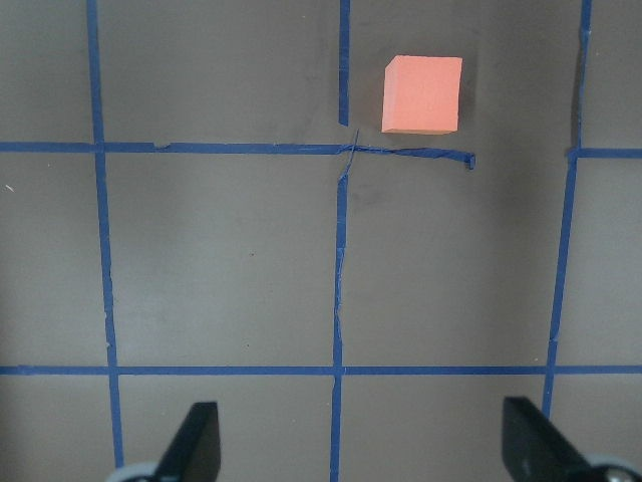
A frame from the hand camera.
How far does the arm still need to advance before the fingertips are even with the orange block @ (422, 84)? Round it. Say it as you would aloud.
Twenty-six centimetres.

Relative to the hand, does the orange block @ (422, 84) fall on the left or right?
Right.

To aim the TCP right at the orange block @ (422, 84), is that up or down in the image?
Up.

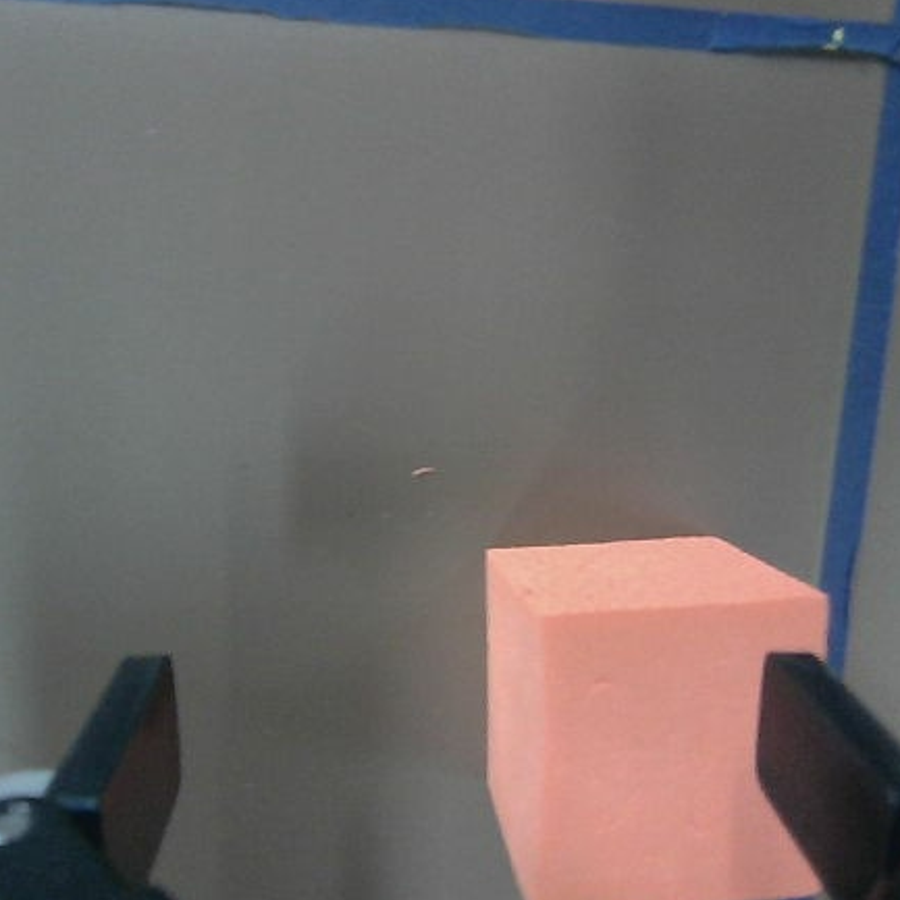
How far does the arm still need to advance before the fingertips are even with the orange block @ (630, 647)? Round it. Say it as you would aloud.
Three centimetres.

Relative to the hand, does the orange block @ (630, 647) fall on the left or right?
Right.

